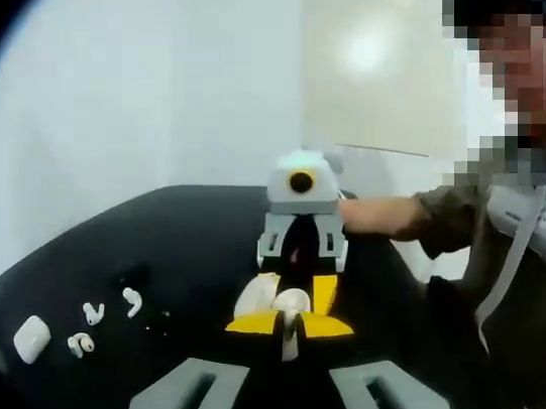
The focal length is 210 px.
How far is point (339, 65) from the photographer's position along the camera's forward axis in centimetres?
55.2

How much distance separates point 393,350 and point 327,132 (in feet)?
2.035

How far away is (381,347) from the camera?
12.5cm

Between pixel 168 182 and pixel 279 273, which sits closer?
pixel 279 273

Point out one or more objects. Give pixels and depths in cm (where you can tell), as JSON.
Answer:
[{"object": "white case", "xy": [289, 302]}, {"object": "dark counter", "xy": [182, 237], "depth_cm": 33.1}]

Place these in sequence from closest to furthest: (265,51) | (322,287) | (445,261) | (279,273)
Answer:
1. (322,287)
2. (279,273)
3. (265,51)
4. (445,261)

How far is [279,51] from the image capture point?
56.8 cm

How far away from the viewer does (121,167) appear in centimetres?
52.3

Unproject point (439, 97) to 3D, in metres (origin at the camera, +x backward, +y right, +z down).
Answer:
(-0.501, 0.561, -0.384)

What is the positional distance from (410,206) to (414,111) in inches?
17.04

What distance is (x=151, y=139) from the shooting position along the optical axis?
2.074ft

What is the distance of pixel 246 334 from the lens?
86 millimetres

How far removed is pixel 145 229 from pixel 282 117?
1.658ft

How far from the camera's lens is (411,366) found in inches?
3.88

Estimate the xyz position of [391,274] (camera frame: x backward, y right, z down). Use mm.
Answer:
(-221, 142, 85)

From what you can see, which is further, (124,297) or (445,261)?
(445,261)

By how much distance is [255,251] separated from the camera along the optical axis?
28.8 centimetres

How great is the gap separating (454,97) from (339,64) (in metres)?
0.441
